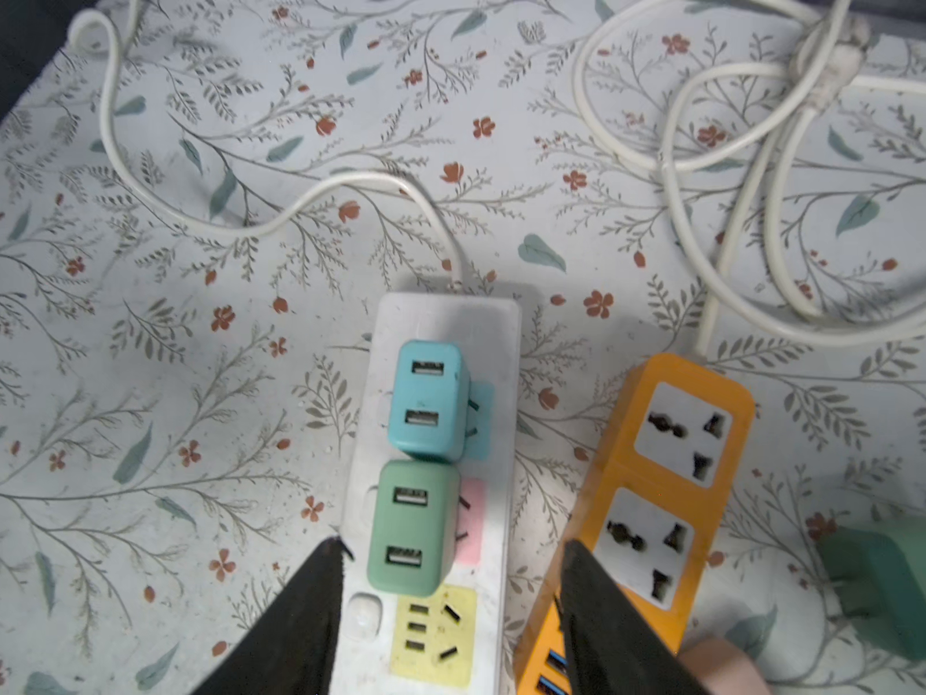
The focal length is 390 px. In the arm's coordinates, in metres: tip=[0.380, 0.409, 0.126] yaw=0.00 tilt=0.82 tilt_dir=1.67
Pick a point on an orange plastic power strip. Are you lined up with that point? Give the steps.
Orange plastic power strip: at (693, 500)
Where the gripper would land if lowered straight down: (476, 534)
Offset right in the picture ≈ 0.094 m
Offset up in the picture ≈ 0.013 m
Picture right, in the arm's axes = (cos(yaw), sin(yaw)) = (cos(0.00), sin(0.00)) = (1.000, 0.000)
Picture up, in the arm's axes = (-sin(yaw), cos(yaw)) = (0.000, 1.000)
Move = offset right * picture right + offset up * picture up = 0.094 * (1.000, 0.000) + 0.013 * (0.000, 1.000) = (0.094, 0.013) m
New position = tip + move = (0.380, 0.409) + (0.094, 0.013) = (0.474, 0.422) m
Length of the move = sqrt(0.094^2 + 0.013^2) = 0.095 m
Lined up (within 0.02 m)? 0.095 >= 0.02, so no
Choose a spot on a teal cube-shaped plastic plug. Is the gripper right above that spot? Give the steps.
Teal cube-shaped plastic plug: at (411, 553)
Where the gripper would land if lowered straight down: (476, 534)
Offset right in the picture ≈ -0.020 m
Offset up in the picture ≈ -0.003 m
Picture right, in the arm's axes = (cos(yaw), sin(yaw)) = (cos(0.00), sin(0.00)) = (1.000, 0.000)
Picture up, in the arm's axes = (-sin(yaw), cos(yaw)) = (0.000, 1.000)
Move = offset right * picture right + offset up * picture up = -0.020 * (1.000, 0.000) + (-0.003) * (0.000, 1.000) = (-0.020, -0.003) m
New position = tip + move = (0.380, 0.409) + (-0.020, -0.003) = (0.360, 0.406) m
Length of the move = sqrt((-0.020)^2 + (-0.003)^2) = 0.02022 m
Lined up (within 0.02 m)? 0.02022 >= 0.02, so no
